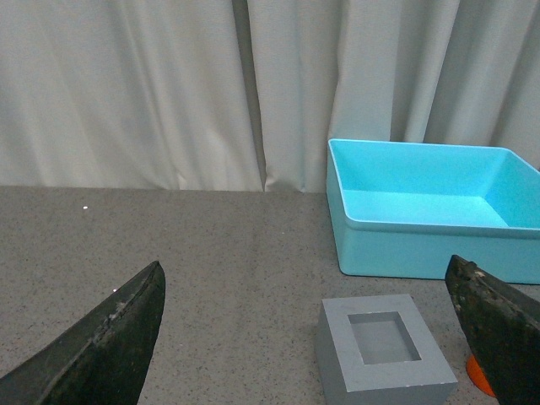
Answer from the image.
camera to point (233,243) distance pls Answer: 0.518 meters
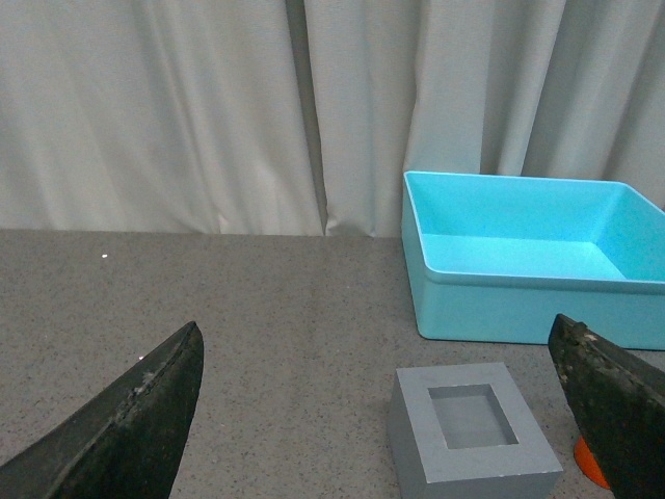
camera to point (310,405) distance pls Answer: 0.390 meters
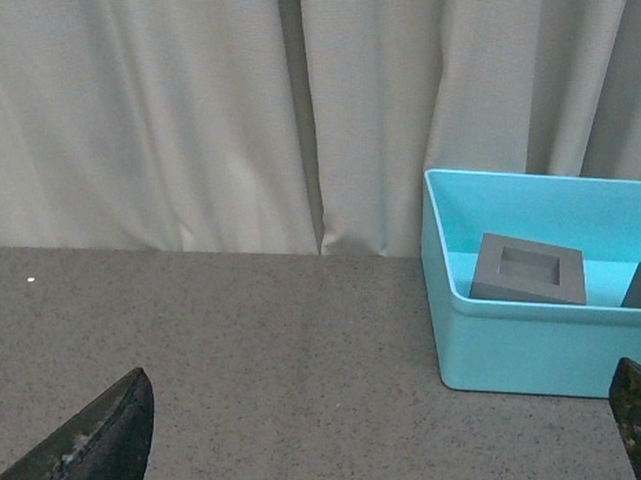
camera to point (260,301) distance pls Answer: 0.566 meters
